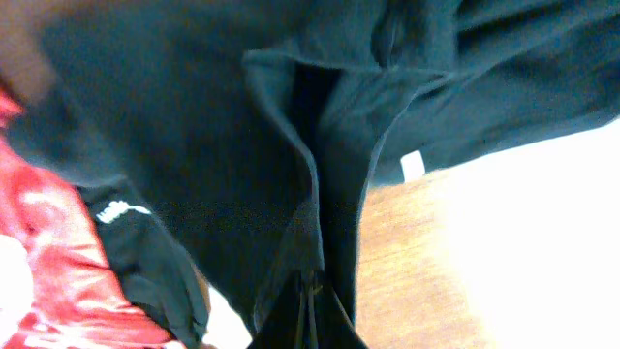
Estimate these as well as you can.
- In the actual world, the spot at (177,87) is how far from the spot at (369,282) in meters?
- 0.217 meters
- depth check: the spot at (369,282) beyond the spot at (117,142)?
- Yes
- i need the depth for the spot at (418,310)
Report lengths in meters.
- 0.293 meters
- How far into the scene is the spot at (177,87), counting from the camera in meters?
- 0.191 meters
- What depth would a depth sensor at the camera report for the spot at (228,209) in meters?
- 0.213 meters
